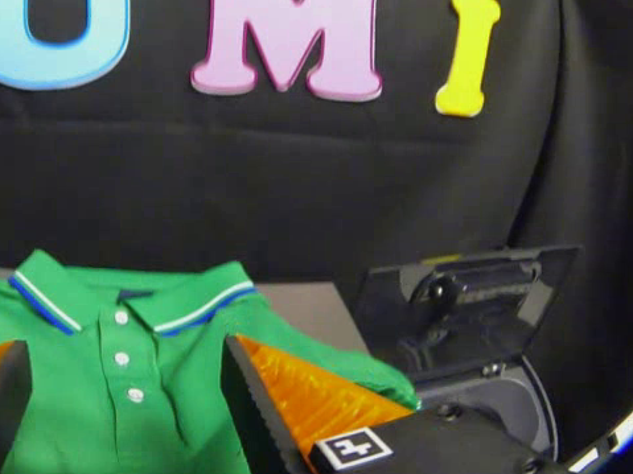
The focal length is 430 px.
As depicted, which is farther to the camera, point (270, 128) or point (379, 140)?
point (379, 140)

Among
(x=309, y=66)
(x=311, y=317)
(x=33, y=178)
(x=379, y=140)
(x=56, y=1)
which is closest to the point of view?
(x=311, y=317)

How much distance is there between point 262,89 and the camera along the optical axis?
72.9 cm

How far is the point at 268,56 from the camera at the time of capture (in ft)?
2.30

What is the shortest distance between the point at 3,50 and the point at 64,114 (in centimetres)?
17.4

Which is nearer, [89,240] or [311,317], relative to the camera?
[311,317]

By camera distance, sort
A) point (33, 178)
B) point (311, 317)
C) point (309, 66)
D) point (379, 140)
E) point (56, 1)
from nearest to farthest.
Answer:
point (311, 317)
point (56, 1)
point (33, 178)
point (309, 66)
point (379, 140)

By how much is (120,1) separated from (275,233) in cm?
60.1

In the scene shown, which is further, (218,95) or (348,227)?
(348,227)

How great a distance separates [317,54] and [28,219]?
2.214 ft

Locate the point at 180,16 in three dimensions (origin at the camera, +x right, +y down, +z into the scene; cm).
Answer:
(-20.5, -42.5, 60.1)

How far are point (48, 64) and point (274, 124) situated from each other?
1.422 feet

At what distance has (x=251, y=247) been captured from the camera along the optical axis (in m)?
0.90

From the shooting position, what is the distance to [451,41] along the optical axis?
2.767ft

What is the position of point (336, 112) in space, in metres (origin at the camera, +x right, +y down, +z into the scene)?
(0.049, -0.271, 0.813)

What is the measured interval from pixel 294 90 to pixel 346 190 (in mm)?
274

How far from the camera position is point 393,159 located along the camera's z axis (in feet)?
3.03

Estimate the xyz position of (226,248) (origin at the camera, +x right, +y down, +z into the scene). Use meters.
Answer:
(-0.186, 0.028, 0.880)

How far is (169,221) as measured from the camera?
0.80 m

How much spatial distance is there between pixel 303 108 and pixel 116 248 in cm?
48.7

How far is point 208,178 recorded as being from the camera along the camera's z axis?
2.560 ft

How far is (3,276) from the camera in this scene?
323 mm

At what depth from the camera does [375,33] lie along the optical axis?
0.76 meters
